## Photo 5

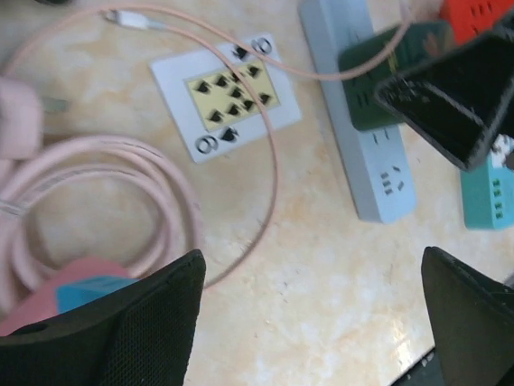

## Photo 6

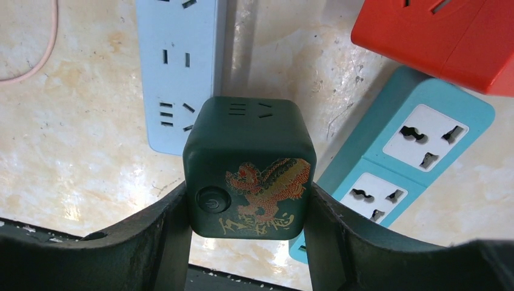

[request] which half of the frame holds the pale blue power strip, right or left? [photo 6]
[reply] right
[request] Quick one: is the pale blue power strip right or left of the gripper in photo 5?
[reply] right
